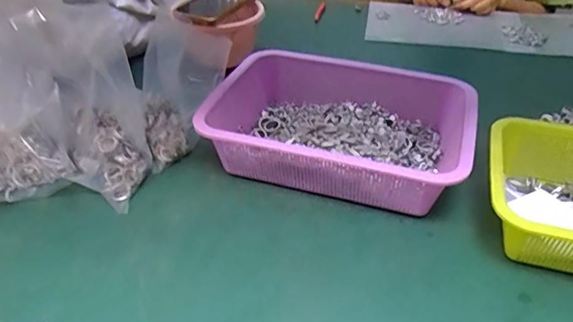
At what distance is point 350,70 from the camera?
68.8cm

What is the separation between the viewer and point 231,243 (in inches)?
19.49

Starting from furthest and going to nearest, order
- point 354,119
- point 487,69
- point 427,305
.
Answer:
1. point 487,69
2. point 354,119
3. point 427,305

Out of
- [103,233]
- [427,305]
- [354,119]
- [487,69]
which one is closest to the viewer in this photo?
[427,305]

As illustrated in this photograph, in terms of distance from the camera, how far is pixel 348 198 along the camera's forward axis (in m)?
0.550

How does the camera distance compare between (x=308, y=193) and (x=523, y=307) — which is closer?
(x=523, y=307)

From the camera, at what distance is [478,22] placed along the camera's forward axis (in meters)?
0.973

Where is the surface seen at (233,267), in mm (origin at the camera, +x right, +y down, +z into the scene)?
(-50, 101, 473)

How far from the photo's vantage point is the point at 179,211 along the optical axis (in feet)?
1.767

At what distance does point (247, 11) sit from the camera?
77.0 centimetres

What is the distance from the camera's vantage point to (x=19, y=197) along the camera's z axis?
1.840ft

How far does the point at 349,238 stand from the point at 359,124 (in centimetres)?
17.3

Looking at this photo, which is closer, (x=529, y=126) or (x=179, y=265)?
(x=179, y=265)

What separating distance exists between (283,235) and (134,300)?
155 millimetres

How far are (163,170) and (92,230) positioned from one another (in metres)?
0.110

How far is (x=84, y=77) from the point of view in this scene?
22.54 inches

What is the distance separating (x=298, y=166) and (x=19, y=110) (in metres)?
0.298

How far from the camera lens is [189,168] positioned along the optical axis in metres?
0.604

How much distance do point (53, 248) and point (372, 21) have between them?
0.711 metres

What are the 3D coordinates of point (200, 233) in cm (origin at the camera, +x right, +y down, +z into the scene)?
(-8.8, 7.4, 51.0)

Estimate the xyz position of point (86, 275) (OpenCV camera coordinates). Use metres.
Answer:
(-0.193, 0.110, 0.483)

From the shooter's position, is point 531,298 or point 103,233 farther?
point 103,233

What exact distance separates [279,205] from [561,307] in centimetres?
28.9
